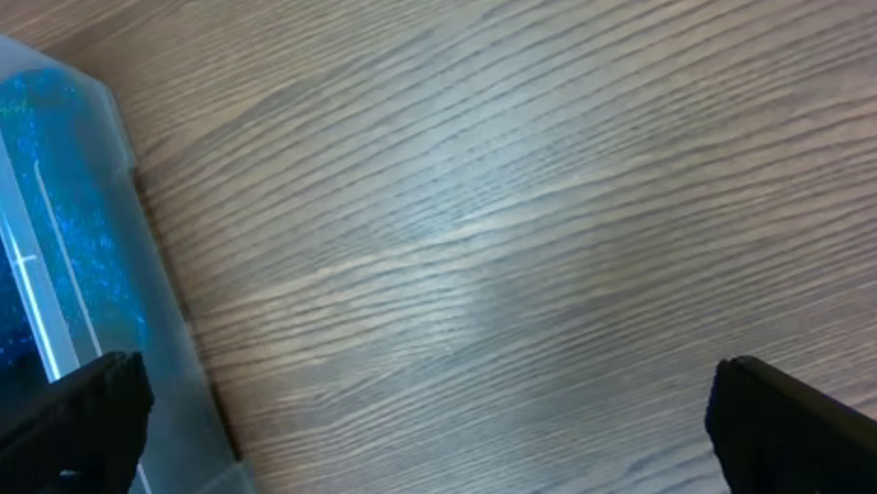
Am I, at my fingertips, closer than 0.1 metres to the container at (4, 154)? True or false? false
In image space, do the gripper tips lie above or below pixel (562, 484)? above
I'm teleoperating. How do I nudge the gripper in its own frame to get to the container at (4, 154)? left by 0.200 metres; down by 0.042 metres; forward by 0.185 metres
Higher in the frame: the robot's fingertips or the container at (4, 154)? the container at (4, 154)
